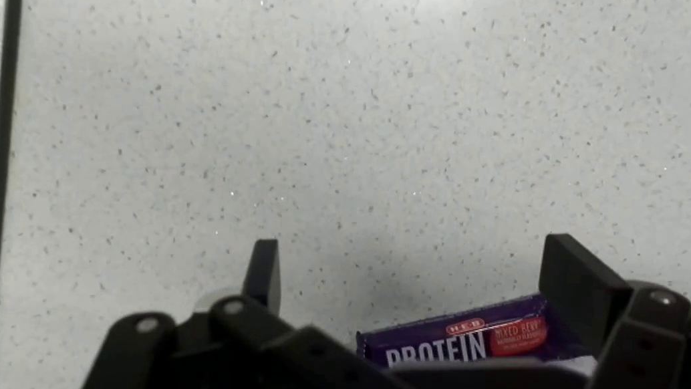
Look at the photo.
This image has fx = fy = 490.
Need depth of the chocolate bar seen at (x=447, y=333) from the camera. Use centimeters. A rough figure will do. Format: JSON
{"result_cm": 28}

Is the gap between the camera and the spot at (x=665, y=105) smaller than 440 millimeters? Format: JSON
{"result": true}

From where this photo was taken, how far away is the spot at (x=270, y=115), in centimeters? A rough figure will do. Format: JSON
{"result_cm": 26}

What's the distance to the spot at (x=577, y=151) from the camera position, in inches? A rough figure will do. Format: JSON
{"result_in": 11}

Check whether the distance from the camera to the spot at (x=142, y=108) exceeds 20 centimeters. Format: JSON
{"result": true}

